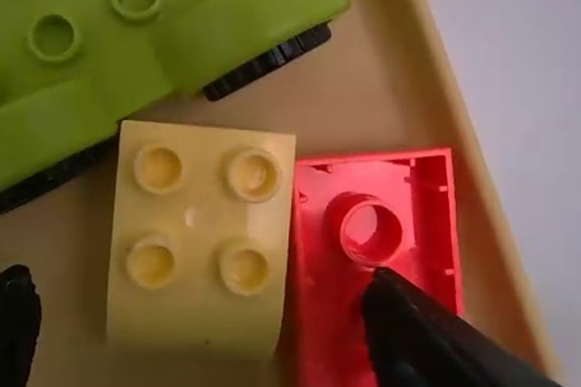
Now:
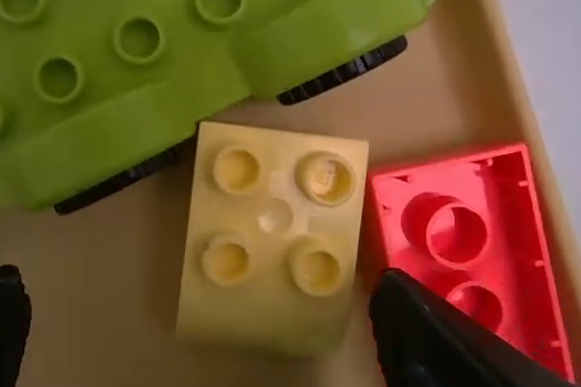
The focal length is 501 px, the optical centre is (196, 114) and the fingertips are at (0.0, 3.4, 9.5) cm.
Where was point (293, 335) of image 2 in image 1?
[227, 335]
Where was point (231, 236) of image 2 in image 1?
[156, 238]
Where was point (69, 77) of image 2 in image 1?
out of view
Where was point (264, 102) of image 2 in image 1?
[189, 99]
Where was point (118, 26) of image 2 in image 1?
[31, 24]
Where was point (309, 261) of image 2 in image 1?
[237, 260]
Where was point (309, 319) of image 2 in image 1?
[242, 319]
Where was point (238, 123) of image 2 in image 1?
[160, 120]
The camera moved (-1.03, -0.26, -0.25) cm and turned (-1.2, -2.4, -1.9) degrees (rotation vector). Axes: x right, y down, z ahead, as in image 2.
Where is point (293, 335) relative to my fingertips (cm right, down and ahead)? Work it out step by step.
In image 1: (227, 335)
Lens distortion: small
Corrected for the turn = (227, 335) rotated by (1.2, 2.4, 1.9) degrees = (241, 324)
Parallax in x = 241 - 293 = -52 px
Pixels from centre = 241 - 196 = 45 px
Depth = (focal length · move right - pixels from centre · move ahead) / parallax = (501 · (-1.03) - 45 · (-0.25)) / (-52) = (-516.03 - (-11.25)) / (-52) = -504.78 / (-52) = 9.7 cm
Right of the camera = (x - centre x) · depth / focal length = (293 - 196) · 9.7 / 501 = 1.9 cm
Down from the camera = (y - centre y) · depth / focal length = (335 - 114) · 9.7 / 501 = 4.3 cm
Offset = (right, down, depth) - fingertips = (1.9, 4.3, 9.7) - (0.0, 3.4, 9.5) = (1.9, 0.9, 0.2) cm
Between the fingers? yes
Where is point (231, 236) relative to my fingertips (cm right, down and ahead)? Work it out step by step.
In image 1: (156, 238)
Lens distortion: small
Corrected for the turn = (156, 238) rotated by (1.2, 2.4, 1.9) degrees = (173, 226)
Parallax in x = 173 - 231 = -58 px
Pixels from centre = 173 - 196 = -23 px
Depth = (focal length · move right - pixels from centre · move ahead) / parallax = (501 · (-1.03) - (-23) · (-0.25)) / (-58) = (-516.03 - 5.75) / (-58) = -521.78 / (-58) = 9.0 cm
Right of the camera = (x - centre x) · depth / focal length = (231 - 196) · 9.0 / 501 = 0.6 cm
Down from the camera = (y - centre y) · depth / focal length = (236 - 114) · 9.0 / 501 = 2.2 cm
Offset = (right, down, depth) - fingertips = (0.6, 2.2, 9.0) - (0.0, 3.4, 9.5) = (0.6, -1.2, -0.5) cm
Between the fingers? maybe
